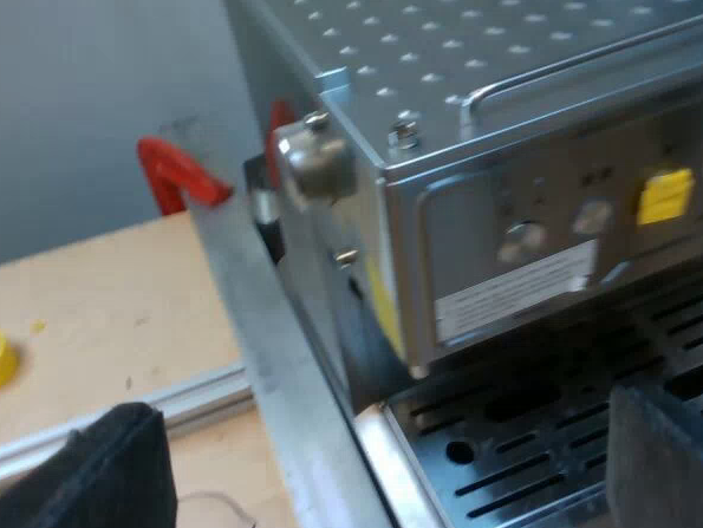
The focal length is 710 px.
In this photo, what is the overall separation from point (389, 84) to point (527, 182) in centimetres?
6.1

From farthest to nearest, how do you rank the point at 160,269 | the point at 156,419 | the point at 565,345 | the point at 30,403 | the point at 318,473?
the point at 160,269 → the point at 30,403 → the point at 565,345 → the point at 318,473 → the point at 156,419

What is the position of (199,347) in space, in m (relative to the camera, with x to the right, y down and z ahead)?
(-0.129, 0.071, 0.610)

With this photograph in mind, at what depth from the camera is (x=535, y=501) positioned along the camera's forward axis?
1.360ft

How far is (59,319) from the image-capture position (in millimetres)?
655

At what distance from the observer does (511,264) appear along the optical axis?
0.267 meters

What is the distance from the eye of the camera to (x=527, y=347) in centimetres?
49.7

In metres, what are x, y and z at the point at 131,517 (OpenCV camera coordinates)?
(-0.031, 0.036, 0.102)

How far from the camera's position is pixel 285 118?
1.180 feet

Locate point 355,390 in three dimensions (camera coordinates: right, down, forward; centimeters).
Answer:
(0.2, 8.3, 46.6)

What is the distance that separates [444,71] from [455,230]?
0.192 ft

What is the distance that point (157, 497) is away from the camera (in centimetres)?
11.1

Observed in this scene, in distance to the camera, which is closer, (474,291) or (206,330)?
(474,291)

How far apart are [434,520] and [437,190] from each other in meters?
0.255

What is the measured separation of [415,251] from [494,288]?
0.043m

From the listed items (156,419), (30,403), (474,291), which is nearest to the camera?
(156,419)

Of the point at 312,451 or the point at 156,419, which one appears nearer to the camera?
the point at 156,419

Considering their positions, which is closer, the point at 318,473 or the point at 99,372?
the point at 318,473

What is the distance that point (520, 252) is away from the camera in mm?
265

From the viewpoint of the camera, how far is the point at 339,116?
25.5 cm

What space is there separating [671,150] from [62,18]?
60.6 centimetres

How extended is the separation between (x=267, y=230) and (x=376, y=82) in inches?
15.25

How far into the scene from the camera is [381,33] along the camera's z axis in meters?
0.287
